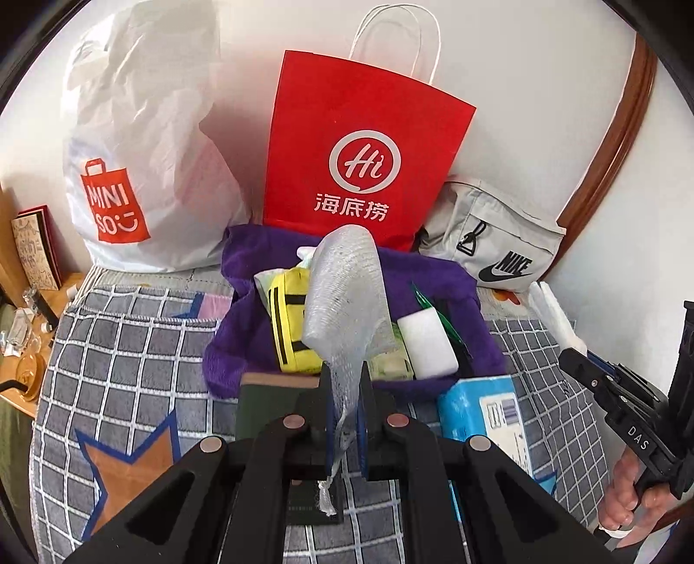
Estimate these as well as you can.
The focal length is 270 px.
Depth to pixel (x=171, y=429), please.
194 millimeters.
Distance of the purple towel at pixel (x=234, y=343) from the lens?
235 millimeters.
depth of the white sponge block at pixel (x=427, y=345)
291 millimeters.
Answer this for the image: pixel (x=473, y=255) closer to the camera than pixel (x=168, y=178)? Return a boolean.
False
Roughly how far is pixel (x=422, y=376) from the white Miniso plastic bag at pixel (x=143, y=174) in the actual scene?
346 millimeters.
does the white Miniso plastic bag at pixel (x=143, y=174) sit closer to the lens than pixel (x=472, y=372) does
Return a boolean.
True
